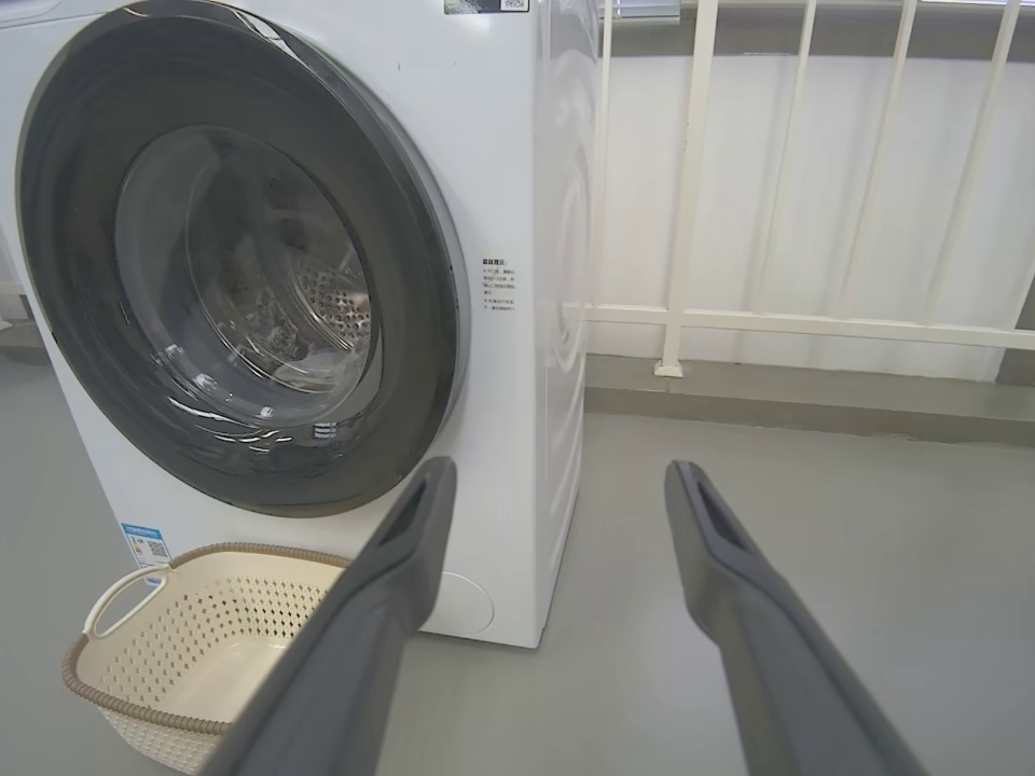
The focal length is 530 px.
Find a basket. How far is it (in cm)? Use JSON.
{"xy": [173, 666], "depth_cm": 58.8}
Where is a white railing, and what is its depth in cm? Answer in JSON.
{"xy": [896, 330], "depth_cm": 117.8}
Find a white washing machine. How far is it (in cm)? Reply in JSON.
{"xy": [394, 292], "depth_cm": 44.6}
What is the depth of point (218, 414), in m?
0.570
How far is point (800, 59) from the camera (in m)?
1.030
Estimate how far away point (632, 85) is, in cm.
106.8
